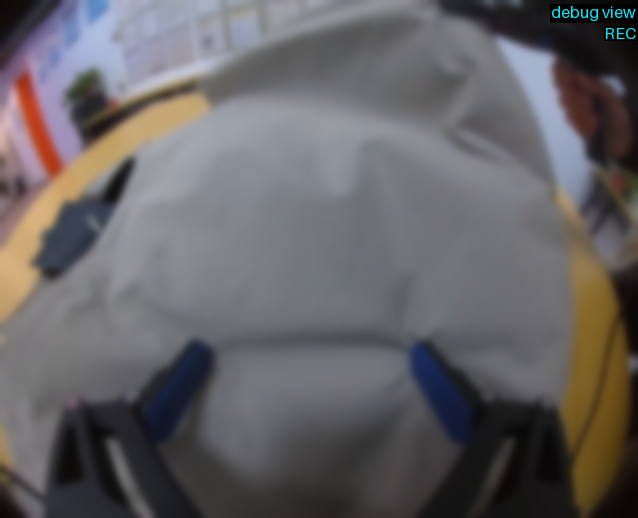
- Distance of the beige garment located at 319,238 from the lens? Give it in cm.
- approximately 12.4 cm
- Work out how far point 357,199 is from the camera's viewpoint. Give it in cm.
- approximately 12.8 cm
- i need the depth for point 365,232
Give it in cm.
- approximately 12.3 cm
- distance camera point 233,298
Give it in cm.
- approximately 11.5 cm
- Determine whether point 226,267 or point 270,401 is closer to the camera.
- point 270,401
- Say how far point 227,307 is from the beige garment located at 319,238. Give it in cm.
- approximately 5.8 cm
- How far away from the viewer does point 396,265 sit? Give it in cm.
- approximately 11.6 cm
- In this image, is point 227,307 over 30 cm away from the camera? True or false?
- false
